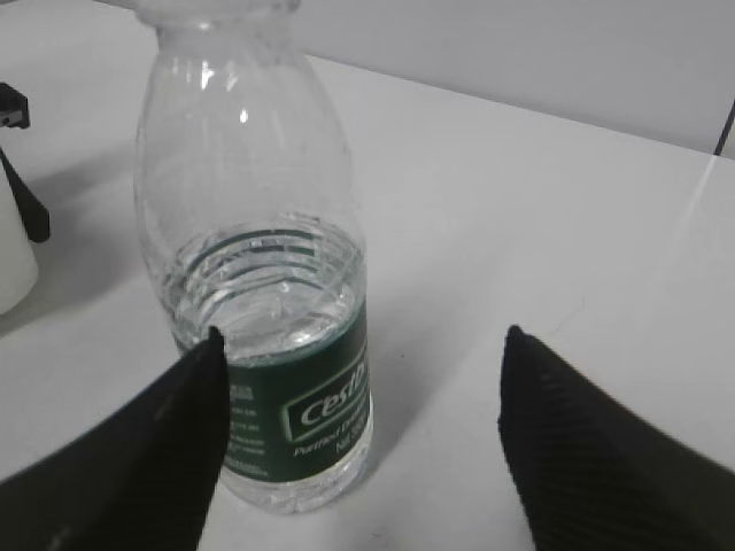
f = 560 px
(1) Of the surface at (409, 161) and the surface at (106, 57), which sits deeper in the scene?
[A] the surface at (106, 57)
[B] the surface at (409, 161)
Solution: A
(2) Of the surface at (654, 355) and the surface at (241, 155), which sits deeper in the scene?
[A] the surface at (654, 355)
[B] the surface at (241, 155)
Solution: B
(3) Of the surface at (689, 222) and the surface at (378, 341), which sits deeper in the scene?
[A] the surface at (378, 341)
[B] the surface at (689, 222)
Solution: B
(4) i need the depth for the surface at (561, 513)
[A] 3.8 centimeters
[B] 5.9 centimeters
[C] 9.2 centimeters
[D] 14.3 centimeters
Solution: C
